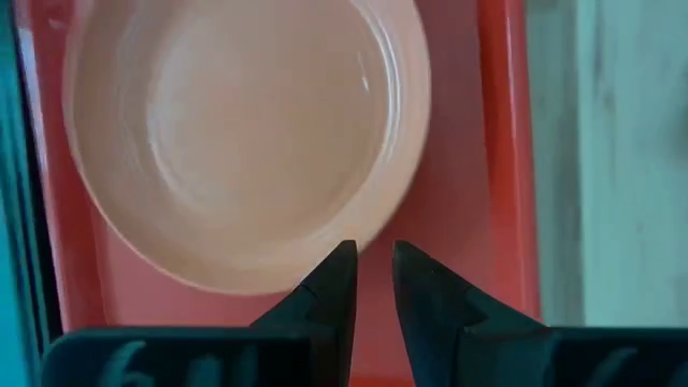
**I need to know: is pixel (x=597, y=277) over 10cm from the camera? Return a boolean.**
true

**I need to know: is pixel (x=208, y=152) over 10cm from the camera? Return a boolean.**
true

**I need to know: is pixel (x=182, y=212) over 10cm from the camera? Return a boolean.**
true

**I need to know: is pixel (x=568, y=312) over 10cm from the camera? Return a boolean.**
true

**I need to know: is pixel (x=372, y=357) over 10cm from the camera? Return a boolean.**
true

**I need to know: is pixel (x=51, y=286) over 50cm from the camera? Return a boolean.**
false

